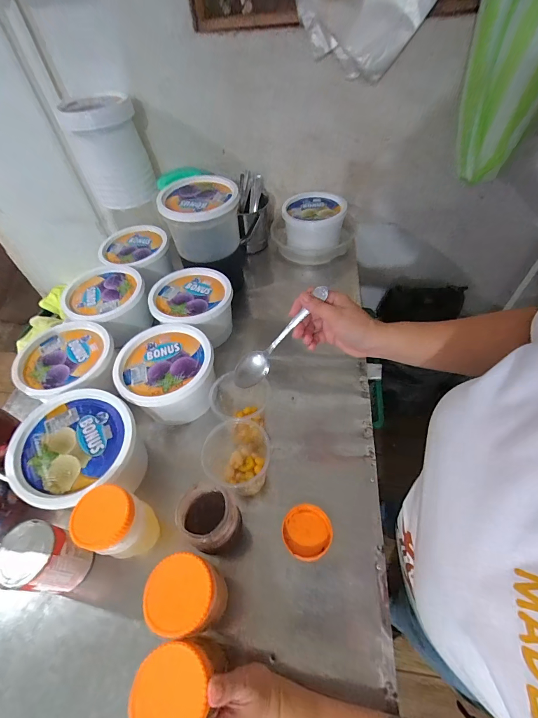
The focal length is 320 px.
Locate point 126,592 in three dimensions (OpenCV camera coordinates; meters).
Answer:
(-0.204, 0.334, 0.458)

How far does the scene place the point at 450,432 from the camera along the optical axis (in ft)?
0.937

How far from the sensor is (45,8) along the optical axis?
2.510 ft

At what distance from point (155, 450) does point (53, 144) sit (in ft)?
3.486

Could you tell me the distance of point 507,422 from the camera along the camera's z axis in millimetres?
245

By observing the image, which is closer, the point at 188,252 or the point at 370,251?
the point at 188,252

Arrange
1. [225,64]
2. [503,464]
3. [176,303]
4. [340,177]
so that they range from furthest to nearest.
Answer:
[340,177] > [225,64] > [176,303] > [503,464]

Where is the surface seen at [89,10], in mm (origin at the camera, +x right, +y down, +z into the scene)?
(-431, -836, 768)

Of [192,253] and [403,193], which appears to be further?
[403,193]

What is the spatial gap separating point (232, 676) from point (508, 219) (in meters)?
1.362

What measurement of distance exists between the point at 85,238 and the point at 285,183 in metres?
0.918

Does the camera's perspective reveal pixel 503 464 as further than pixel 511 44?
No

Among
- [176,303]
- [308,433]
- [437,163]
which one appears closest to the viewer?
[308,433]

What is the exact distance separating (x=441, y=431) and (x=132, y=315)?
2.123 ft

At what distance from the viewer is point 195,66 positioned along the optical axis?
2.680ft

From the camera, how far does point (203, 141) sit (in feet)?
3.079

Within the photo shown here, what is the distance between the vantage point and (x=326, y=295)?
17.05 inches

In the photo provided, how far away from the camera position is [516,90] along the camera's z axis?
63.0 centimetres

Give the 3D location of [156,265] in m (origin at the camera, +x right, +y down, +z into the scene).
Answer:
(-0.287, -0.237, 0.813)

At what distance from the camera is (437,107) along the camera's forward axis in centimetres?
81.6

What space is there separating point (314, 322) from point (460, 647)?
0.358 m

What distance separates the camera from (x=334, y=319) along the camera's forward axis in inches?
15.92

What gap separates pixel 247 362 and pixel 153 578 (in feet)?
0.877
